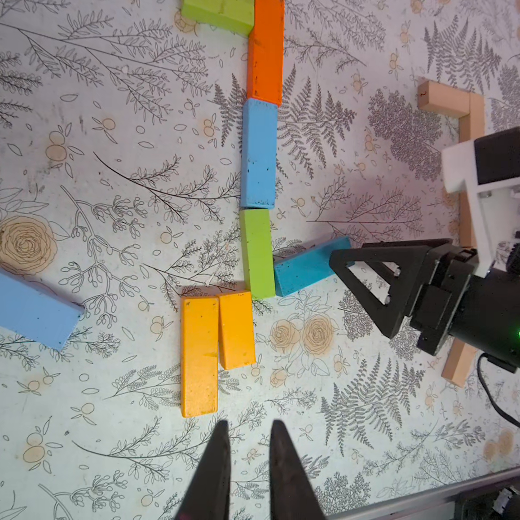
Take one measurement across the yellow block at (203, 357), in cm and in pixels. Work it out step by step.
Real size ≈ 2.8 cm
Endpoints: (182, 357), (217, 357)
Size in the image = 217 - 182 = 35 px
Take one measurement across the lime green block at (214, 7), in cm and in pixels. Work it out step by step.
Real size ≈ 6.1 cm
Endpoints: (182, 7), (254, 9)
Size in the image = √((254 - 182)² + (9 - 7)²) = 72 px
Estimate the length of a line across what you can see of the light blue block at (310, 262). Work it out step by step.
Real size ≈ 3.1 cm
Endpoints: (305, 250), (319, 281)
Size in the image = √((319 - 305)² + (281 - 250)²) = 34 px
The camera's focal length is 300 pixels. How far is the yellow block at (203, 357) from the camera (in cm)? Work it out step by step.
Depth = focal length × real size / size in the image = 300 × 2.8 / 35 = 24.0 cm
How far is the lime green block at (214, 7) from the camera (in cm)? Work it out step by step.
Depth = focal length × real size / size in the image = 300 × 6.1 / 72 = 25.4 cm
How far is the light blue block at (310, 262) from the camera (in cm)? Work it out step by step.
Depth = focal length × real size / size in the image = 300 × 3.1 / 34 = 27.4 cm
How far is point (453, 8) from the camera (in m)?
0.376
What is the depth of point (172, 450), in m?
0.250
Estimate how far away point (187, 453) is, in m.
0.256
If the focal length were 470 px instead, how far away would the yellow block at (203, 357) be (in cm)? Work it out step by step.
Depth = focal length × real size / size in the image = 470 × 2.8 / 35 = 37.6 cm
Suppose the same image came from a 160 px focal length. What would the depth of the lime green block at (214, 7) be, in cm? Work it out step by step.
Depth = focal length × real size / size in the image = 160 × 6.1 / 72 = 13.6 cm
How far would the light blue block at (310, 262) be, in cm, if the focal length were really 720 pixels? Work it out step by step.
Depth = focal length × real size / size in the image = 720 × 3.1 / 34 = 65.6 cm
